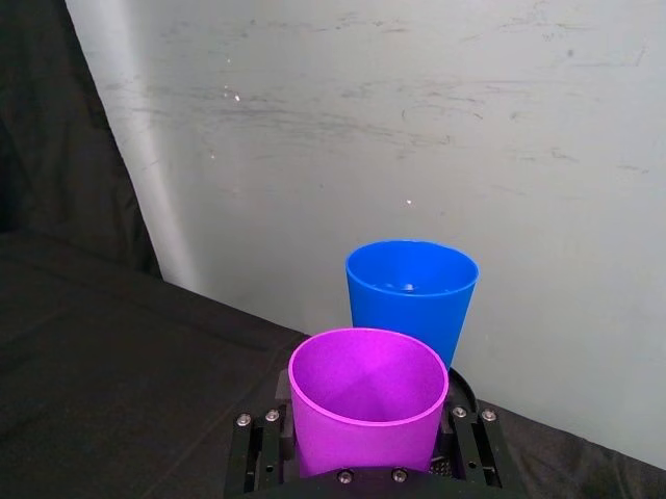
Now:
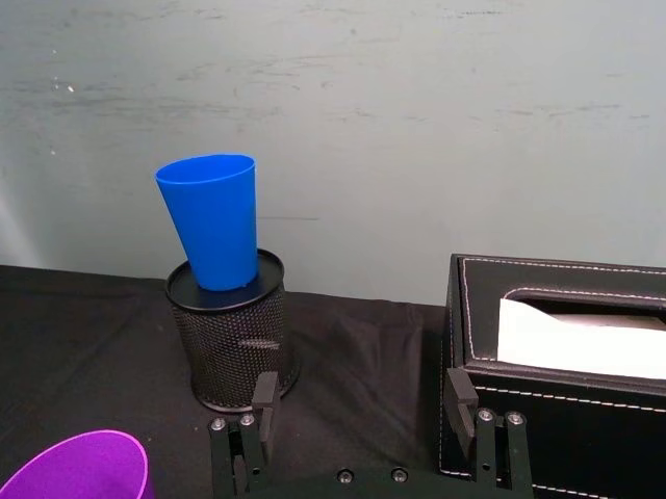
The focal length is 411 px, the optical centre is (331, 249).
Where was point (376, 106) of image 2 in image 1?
[582, 148]
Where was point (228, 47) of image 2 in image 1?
[405, 64]
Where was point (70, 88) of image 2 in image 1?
[237, 97]
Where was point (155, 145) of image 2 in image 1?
[308, 161]
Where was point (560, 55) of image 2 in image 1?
out of view
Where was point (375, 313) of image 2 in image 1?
[565, 457]
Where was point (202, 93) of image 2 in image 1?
[366, 112]
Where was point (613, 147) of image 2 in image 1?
out of view
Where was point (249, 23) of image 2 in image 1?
[434, 38]
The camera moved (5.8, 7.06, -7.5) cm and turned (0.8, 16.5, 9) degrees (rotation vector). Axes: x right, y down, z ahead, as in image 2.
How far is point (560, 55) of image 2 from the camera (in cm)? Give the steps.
In image 1: out of view, so can't triangulate
Depth by eye ≈ 53.0 cm
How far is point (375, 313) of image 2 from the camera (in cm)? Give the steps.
In image 1: (565, 457)
Lens distortion: small
With the camera's turn undone = (565, 457) rotated by (-0.8, -16.5, -9) degrees = (454, 413)
Disparity in y = 413 − 313 = 100 px
Pixels from centre = 413 − 249 = 164 px
Depth = (focal length × move down − pixels from centre × move ahead) ÷ disparity = (411 × 7.06 − 164 × (-7.5)) ÷ 100 = (2901.66 − (-1230)) ÷ 100 = 4131.66 ÷ 100 = 41.3 cm
